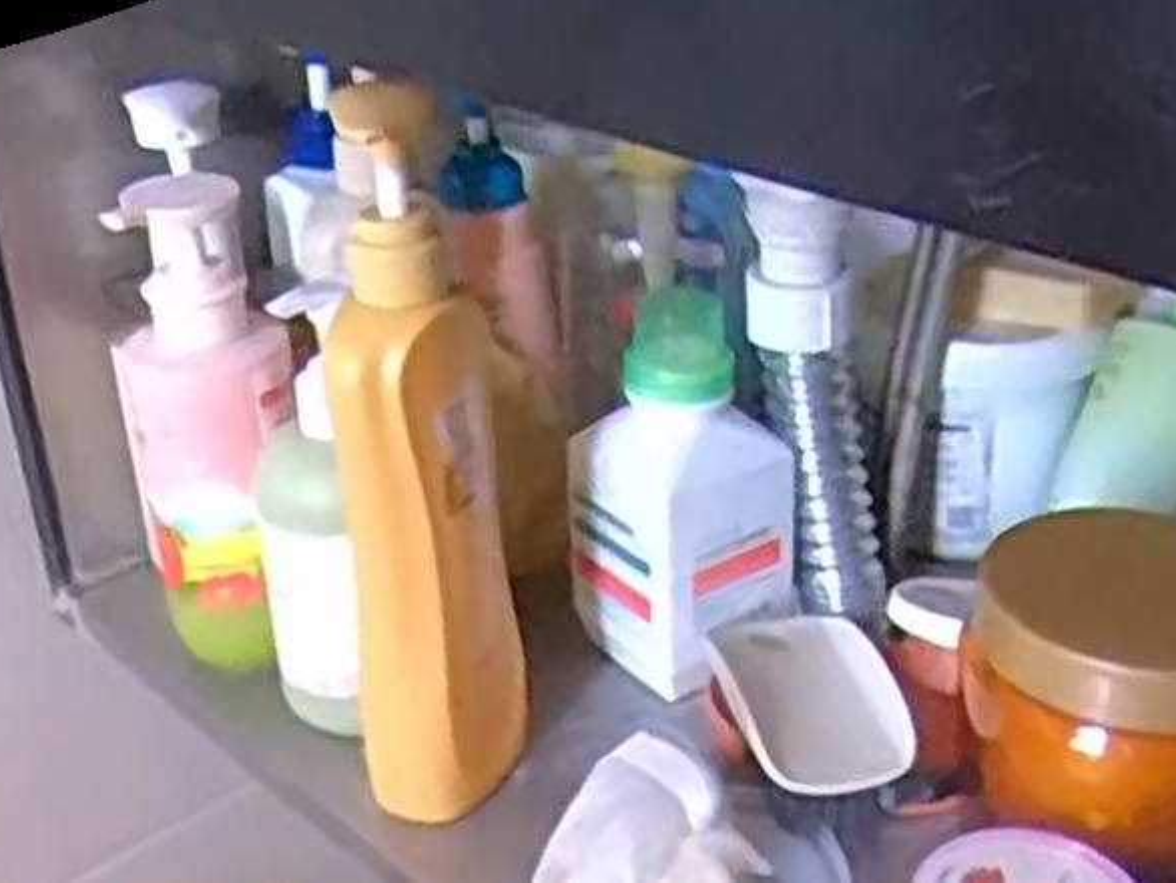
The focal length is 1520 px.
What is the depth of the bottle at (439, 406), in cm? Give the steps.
Edges: (383, 78), (452, 820)
Real span ≈ 25.6 cm
Span in pixels = √((452 - 383)² + (820 - 78)²) = 745 px
Distance = focal length × real span / span in pixels = 1520 × 25.6 / 745 = 52.2 cm
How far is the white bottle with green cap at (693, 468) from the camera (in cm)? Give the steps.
Edges: (675, 286), (675, 702)
Real span ≈ 17.3 cm
Span in pixels = 702 - 286 = 416 px
Distance = focal length × real span / span in pixels = 1520 × 17.3 / 416 = 63.2 cm
